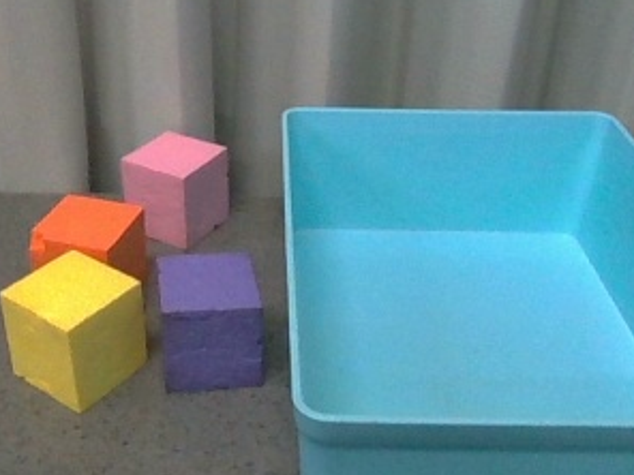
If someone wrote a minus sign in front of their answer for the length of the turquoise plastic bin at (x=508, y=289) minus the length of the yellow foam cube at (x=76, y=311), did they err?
yes
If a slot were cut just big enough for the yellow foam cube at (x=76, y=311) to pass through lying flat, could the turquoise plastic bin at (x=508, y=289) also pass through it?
no
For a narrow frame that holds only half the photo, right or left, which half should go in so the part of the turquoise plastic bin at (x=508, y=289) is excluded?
left
